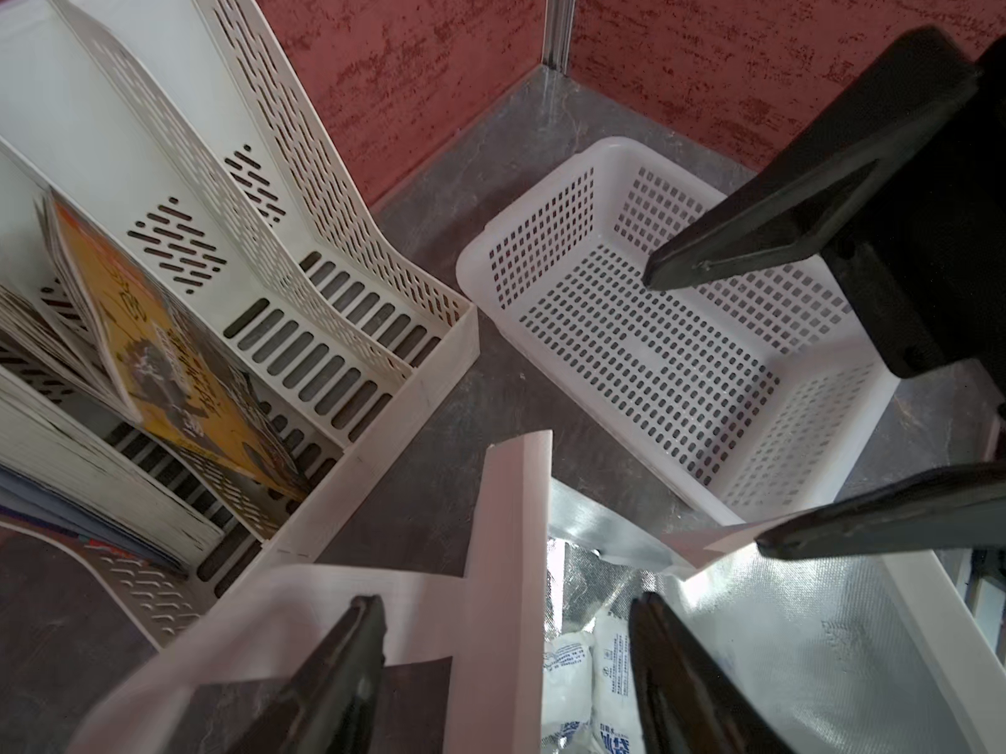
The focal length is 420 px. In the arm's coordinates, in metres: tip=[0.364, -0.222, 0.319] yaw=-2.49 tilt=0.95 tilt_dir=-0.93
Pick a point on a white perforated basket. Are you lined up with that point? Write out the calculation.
White perforated basket: pixel (735, 378)
Where the gripper would land, going straight down: (501, 610)
Gap right in the picture: about 0.254 m
Gap up in the picture: about 0.208 m
Picture right, in the arm's axes = (cos(yaw), sin(yaw)) = (cos(-2.49), sin(-2.49)) = (-0.795, -0.606)
Picture up, in the arm's axes = (-sin(yaw), cos(yaw)) = (0.606, -0.795)
Move = gap right * picture right + gap up * picture up = 0.254 * (-0.795, -0.606) + 0.208 * (0.606, -0.795) = (-0.076, -0.319) m
Target = tip + move = (0.364, -0.222) + (-0.076, -0.319) = (0.288, -0.541) m
Distance to move = sqrt((-0.076)^2 + (-0.319)^2) = 0.328 m
Lined up (within 0.02 m)? 0.328 >= 0.02, so no
